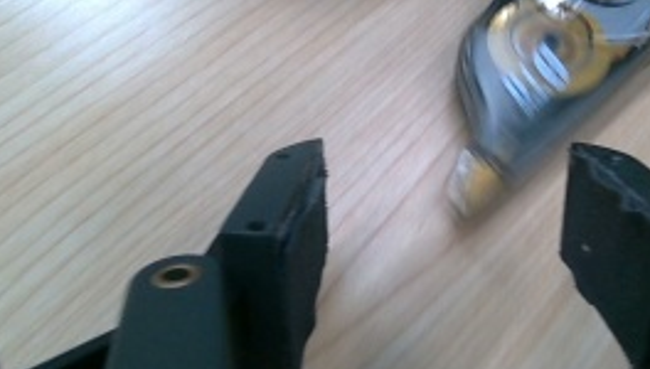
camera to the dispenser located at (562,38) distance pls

12.6 cm

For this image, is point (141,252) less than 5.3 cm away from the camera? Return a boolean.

False

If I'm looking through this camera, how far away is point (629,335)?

7.0 cm

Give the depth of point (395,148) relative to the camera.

13.2 cm

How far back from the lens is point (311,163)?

8.8 cm

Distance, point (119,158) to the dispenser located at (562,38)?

11.3 cm

